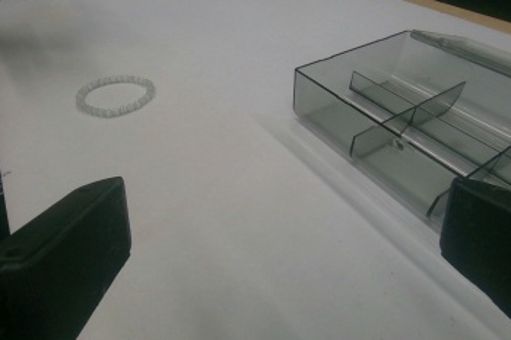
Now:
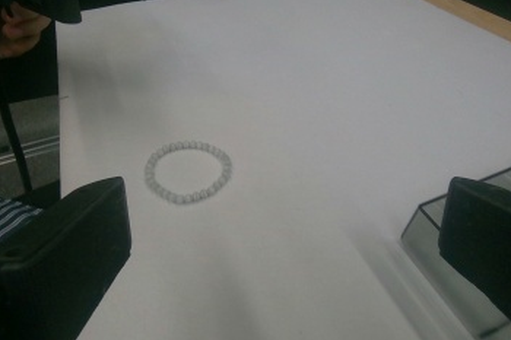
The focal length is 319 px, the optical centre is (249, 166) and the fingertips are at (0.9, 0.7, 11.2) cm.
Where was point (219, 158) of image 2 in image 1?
[144, 85]
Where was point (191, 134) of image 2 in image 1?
[117, 72]
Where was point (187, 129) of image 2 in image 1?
[114, 70]
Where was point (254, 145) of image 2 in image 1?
[175, 74]
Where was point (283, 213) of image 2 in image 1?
[201, 113]
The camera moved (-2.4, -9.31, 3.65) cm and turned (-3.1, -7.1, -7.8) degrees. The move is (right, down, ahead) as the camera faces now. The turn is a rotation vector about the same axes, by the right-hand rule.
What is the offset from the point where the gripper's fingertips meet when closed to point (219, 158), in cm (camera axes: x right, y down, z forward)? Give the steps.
In image 1: (144, 85)
Lens distortion: small
Without the rotation = (144, 85) rotated by (3.1, 7.1, 7.8) degrees = (198, 58)
Parallax in y = 58 - 158 = -100 px
Pixels from centre = 58 - 166 = -108 px
Depth = (focal length * move down - pixels from centre * move ahead) / parallax = (319 * (-9.31) - (-108) * 3.65) / (-100) = (-2969.89 - (-394.2)) / (-100) = -2575.69 / (-100) = 25.8 cm
Right of the camera = (x - centre x) * depth / focal length = (219 - 249) * 25.8 / 319 = -2.4 cm
Down from the camera = (y - centre y) * depth / focal length = (158 - 166) * 25.8 / 319 = -0.6 cm
Offset = (right, down, depth) - fingertips = (-2.4, -0.6, 25.8) - (0.9, 0.7, 11.2) = (-3.3, -1.3, 14.6) cm
Between the fingers? no
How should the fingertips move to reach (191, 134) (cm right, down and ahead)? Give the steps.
In image 1: (117, 72)
Lens distortion: small
Without the rotation = (117, 72) rotated by (3.1, 7.1, 7.8) degrees = (174, 43)
Parallax in y = 43 - 134 = -91 px
Pixels from centre = 43 - 166 = -123 px
Depth = (focal length * move down - pixels from centre * move ahead) / parallax = (319 * (-9.31) - (-123) * 3.65) / (-91) = (-2969.89 - (-448.95)) / (-91) = -2520.94 / (-91) = 27.7 cm
Right of the camera = (x - centre x) * depth / focal length = (191 - 249) * 27.7 / 319 = -5.0 cm
Down from the camera = (y - centre y) * depth / focal length = (134 - 166) * 27.7 / 319 = -2.8 cm
Offset = (right, down, depth) - fingertips = (-5.0, -2.8, 27.7) - (0.9, 0.7, 11.2) = (-5.9, -3.5, 16.5) cm
Between the fingers? no
